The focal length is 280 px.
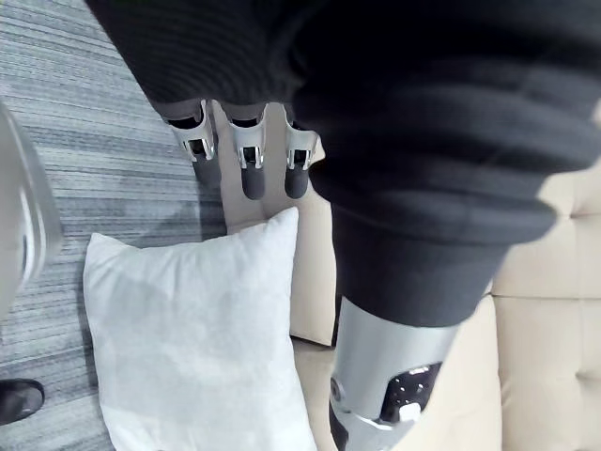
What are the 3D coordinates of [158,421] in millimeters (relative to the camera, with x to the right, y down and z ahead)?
(-231, 288, 437)

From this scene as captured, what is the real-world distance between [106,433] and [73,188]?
41.6cm

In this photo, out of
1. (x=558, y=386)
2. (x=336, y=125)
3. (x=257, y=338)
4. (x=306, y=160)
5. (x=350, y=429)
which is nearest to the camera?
(x=336, y=125)

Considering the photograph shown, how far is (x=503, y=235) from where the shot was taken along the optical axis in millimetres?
61

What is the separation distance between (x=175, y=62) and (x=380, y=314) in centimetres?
8.4

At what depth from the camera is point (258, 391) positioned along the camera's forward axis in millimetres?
366

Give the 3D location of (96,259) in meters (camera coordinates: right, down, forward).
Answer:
(-0.352, 0.043, 0.471)

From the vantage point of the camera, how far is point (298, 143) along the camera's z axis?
0.472 feet

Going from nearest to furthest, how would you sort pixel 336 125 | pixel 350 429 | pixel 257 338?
pixel 336 125
pixel 350 429
pixel 257 338

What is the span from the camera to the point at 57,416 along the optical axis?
0.454 metres

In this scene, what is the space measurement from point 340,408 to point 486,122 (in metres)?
0.089

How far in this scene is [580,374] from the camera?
794 millimetres

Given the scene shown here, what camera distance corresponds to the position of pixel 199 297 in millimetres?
397

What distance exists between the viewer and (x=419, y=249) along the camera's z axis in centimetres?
6.3

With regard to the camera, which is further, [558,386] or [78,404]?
[558,386]

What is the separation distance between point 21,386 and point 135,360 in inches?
7.30

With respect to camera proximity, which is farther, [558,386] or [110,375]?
[558,386]

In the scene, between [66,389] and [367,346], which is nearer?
[367,346]

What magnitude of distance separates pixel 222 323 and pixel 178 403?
15.1cm

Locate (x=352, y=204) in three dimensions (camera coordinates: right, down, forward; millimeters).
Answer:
(10, -7, 65)

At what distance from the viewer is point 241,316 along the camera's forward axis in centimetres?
37.1

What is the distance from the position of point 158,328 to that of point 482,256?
18.54 inches

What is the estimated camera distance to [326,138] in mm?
68
